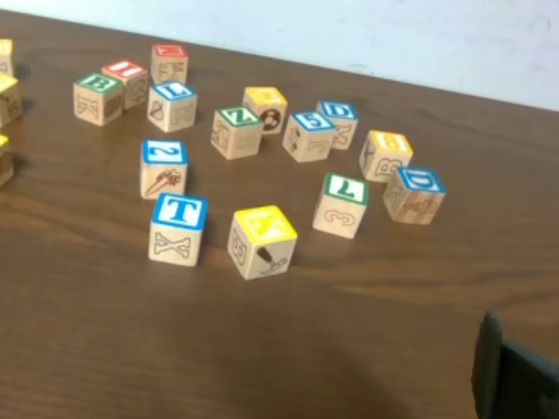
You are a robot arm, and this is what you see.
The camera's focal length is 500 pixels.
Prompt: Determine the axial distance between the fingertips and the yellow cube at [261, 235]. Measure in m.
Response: 0.181 m from the fingertips.

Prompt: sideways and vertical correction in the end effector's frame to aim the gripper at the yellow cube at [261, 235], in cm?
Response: Shift 2.2 cm to the right and 6.0 cm down.

